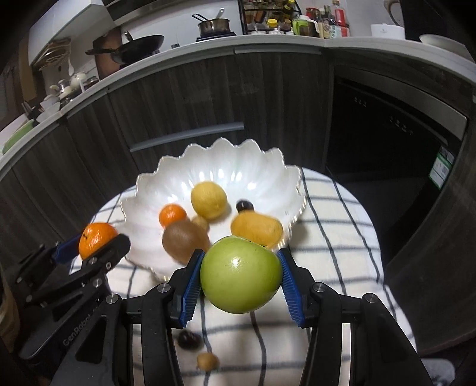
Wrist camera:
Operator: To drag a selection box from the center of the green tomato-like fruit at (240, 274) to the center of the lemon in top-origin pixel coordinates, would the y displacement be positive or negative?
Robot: Negative
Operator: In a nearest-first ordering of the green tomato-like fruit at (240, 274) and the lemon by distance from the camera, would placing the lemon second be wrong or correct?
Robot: Correct
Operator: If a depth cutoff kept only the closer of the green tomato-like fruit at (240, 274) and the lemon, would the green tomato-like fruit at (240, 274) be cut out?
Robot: No
